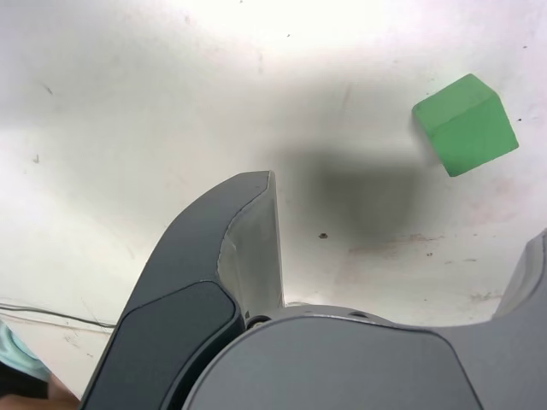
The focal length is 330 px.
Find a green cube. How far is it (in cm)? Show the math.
Pixel: (464, 120)
Endpoints: (446, 87), (488, 161)
Apparent size = sqrt((488 - 446)^2 + (161 - 87)^2) = 85 px
Real size ≈ 5.3 cm
Distance from the camera = focal length * real size / apparent size = 330 * 5.3 / 85 = 20.6 cm
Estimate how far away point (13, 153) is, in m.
0.291
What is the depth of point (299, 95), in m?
0.231
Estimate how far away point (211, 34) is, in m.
0.215
